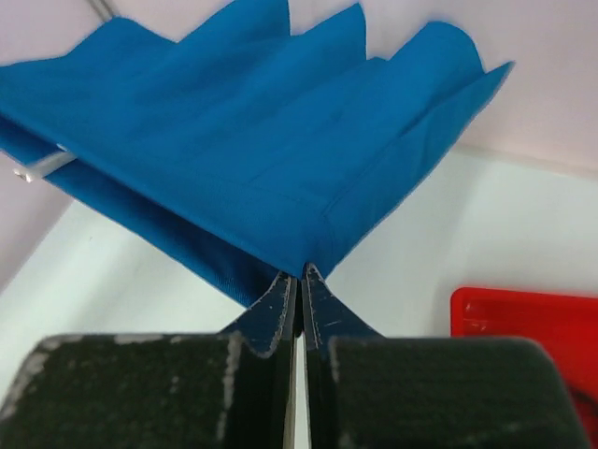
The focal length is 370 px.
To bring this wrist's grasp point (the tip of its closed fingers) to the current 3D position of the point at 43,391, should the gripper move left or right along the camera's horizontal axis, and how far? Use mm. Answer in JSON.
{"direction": "left", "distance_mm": 21}

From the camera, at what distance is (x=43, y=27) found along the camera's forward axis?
2.162ft

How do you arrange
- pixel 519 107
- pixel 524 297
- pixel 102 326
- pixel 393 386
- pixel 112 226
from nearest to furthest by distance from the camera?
pixel 393 386
pixel 524 297
pixel 519 107
pixel 102 326
pixel 112 226

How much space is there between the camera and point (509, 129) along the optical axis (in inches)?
21.94

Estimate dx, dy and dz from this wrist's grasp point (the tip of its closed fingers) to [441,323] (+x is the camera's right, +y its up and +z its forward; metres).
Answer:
(0.186, -0.112, 0.338)

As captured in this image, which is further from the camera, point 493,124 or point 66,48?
point 66,48

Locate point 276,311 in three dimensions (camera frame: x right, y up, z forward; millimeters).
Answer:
(-7, -21, 91)

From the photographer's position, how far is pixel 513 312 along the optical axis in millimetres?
443

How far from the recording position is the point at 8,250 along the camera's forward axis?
0.70 m

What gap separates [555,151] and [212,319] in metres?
0.58

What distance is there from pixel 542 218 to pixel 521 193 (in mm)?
48

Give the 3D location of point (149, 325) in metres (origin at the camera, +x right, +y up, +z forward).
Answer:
(-0.246, -0.156, 0.579)

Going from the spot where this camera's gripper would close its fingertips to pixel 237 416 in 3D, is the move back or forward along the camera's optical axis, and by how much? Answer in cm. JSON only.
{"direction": "back", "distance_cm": 11.3}

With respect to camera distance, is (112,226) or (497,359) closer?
(497,359)

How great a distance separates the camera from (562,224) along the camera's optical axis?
1.690ft

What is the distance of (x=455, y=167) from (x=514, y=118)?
10.8cm

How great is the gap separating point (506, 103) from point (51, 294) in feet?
2.67

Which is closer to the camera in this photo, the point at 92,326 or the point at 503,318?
the point at 503,318

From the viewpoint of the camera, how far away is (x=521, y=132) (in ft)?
1.81

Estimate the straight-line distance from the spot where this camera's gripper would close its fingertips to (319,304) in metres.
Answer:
0.05

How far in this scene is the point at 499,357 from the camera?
33 millimetres

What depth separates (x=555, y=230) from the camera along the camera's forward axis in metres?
0.51

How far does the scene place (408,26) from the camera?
0.49 m

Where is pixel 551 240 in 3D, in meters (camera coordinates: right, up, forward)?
(0.349, -0.019, 0.508)

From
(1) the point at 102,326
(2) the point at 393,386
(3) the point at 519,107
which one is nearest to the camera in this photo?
(2) the point at 393,386

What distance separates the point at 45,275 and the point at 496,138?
0.83 meters

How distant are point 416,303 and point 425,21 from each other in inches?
14.77
